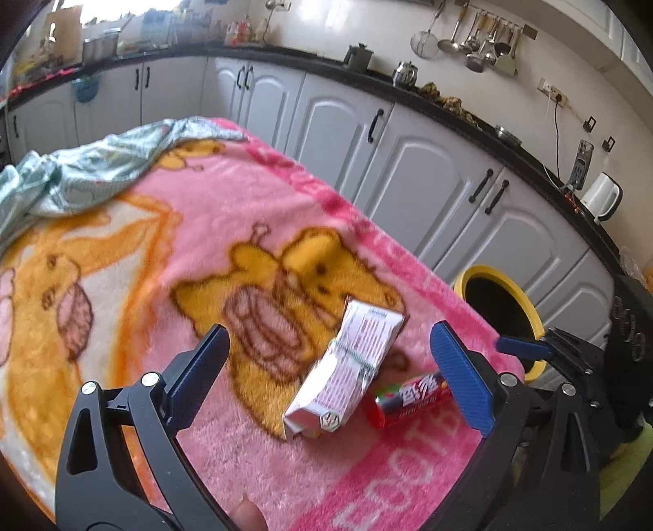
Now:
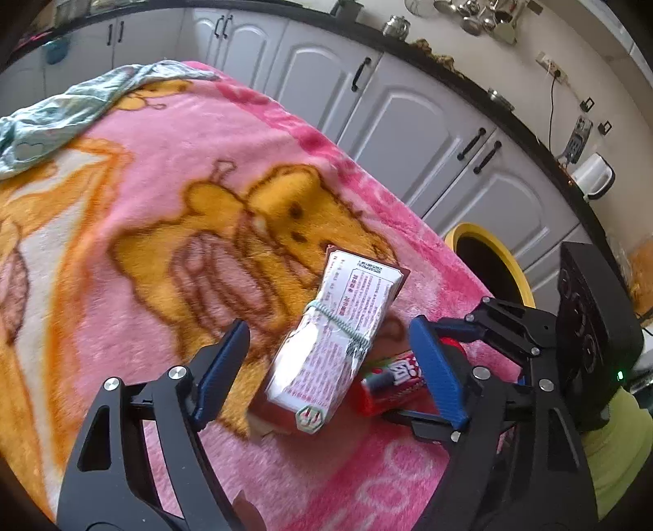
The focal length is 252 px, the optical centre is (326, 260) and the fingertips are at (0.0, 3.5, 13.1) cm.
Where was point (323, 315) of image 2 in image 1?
[342, 348]
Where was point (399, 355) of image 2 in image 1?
[406, 381]
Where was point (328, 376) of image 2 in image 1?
[344, 391]
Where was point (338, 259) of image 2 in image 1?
[354, 307]
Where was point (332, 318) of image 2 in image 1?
[348, 351]
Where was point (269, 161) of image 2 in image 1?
[298, 225]
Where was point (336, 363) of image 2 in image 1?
[350, 382]
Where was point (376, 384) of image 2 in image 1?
[388, 404]
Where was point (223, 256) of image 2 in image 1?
[265, 304]
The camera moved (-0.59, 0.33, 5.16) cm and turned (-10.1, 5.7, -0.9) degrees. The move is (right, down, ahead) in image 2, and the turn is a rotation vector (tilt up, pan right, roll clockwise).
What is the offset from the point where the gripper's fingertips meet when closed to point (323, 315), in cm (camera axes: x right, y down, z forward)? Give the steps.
Match in image 1: (342, 348)
Lens distortion: too large to triangulate
Depth by eye ~ 13.2 cm
Right of the camera = (x - centre x) * depth / focal length = (323 - 326) * 13.2 / 252 = -0.2 cm
Down from the camera = (y - centre y) * depth / focal length = (315 - 260) * 13.2 / 252 = 2.9 cm
Offset = (right, down, depth) - fingertips = (-0.2, 2.9, 13.2) - (0.0, 3.5, 13.1) = (-0.2, -0.6, 0.1) cm
Between the fingers? yes
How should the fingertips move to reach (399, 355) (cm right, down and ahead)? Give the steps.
Match in image 1: (406, 381)
Lens distortion: too large to triangulate
Depth by eye ~ 14.6 cm
Right of the camera ~ 4.6 cm
Down from the camera ~ 6.0 cm
Offset = (right, down, depth) - fingertips = (4.6, 6.0, 14.6) - (0.0, 3.5, 13.1) = (4.6, 2.5, 1.5) cm
Between the fingers? no
